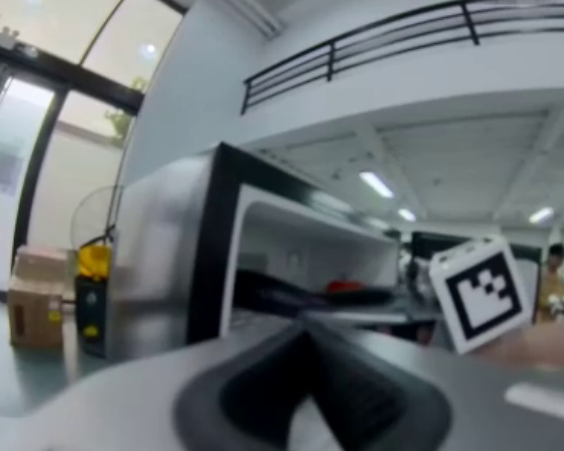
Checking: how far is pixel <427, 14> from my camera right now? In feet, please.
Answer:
5.1 feet
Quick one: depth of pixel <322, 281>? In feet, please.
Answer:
1.7 feet
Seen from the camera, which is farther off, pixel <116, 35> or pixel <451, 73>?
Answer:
Pixel <116, 35>
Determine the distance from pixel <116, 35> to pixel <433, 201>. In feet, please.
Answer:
19.9 feet
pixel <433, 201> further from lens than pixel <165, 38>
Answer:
Yes
